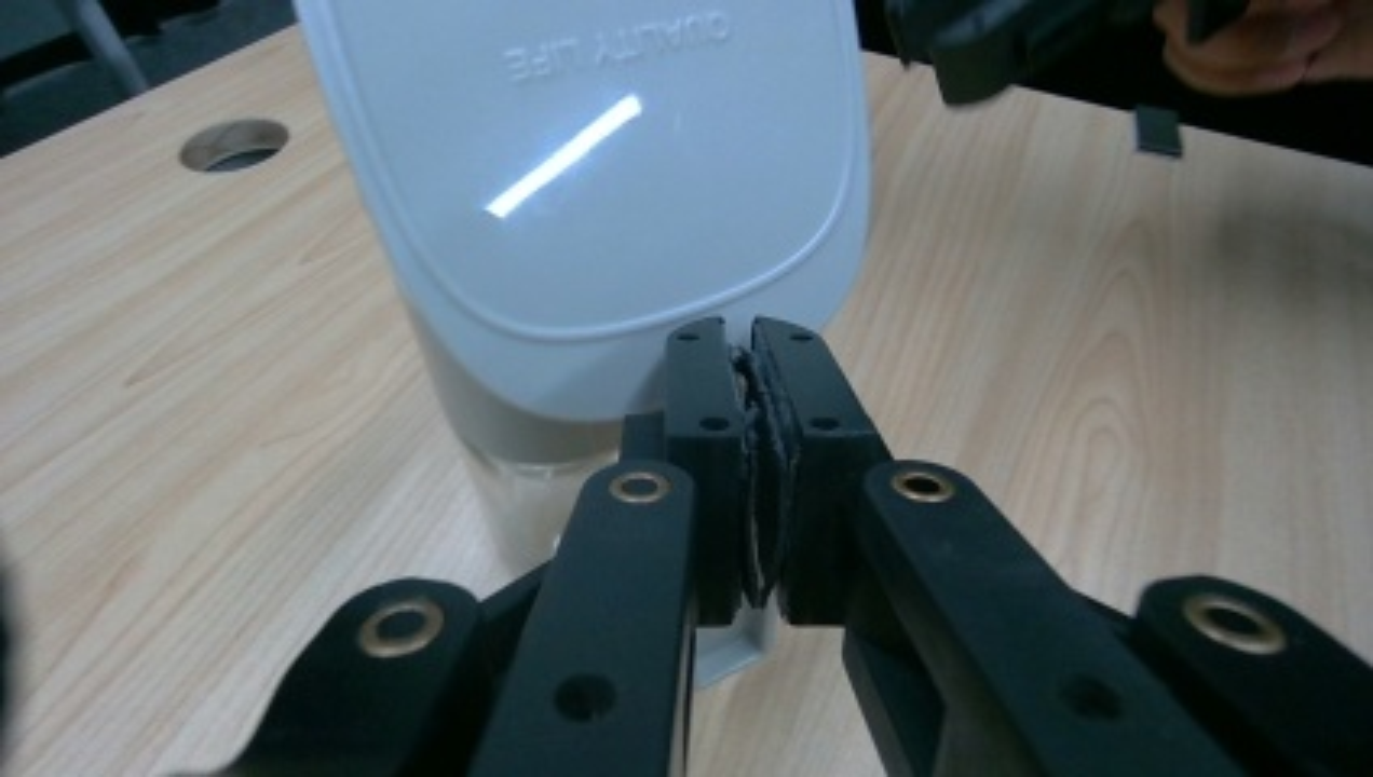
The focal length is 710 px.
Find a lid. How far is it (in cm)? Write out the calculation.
Location: (607, 179)
Opposite edges: (380, 236), (866, 236)
Size in the image = 866 - 380 = 486 px
True size ≈ 8.9 cm
Distance from the camera = focal length * true size / size in the image = 710 * 8.9 / 486 = 13.0 cm
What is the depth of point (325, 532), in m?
0.201
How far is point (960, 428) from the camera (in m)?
0.229
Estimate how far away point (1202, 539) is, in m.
0.203
